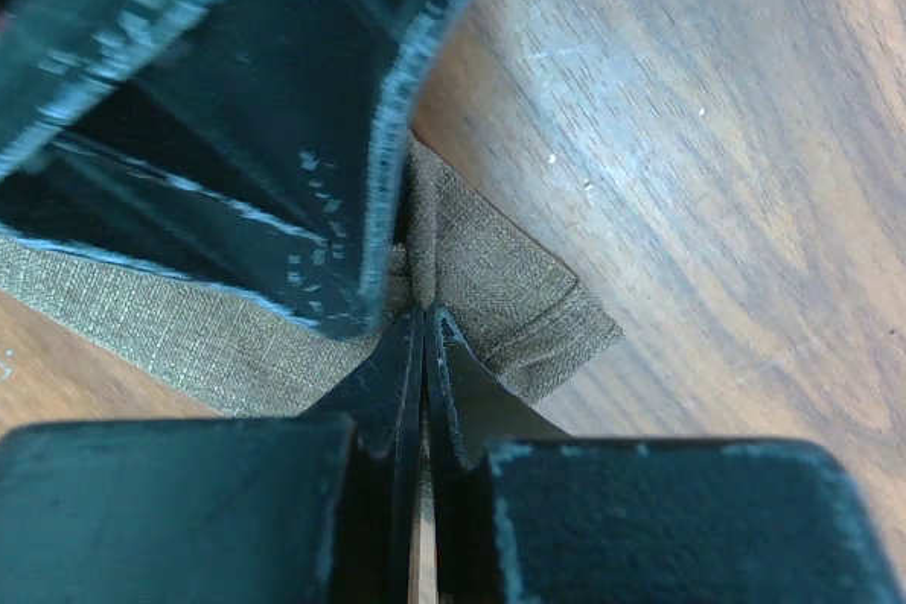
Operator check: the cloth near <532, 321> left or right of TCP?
Confirmed: right.
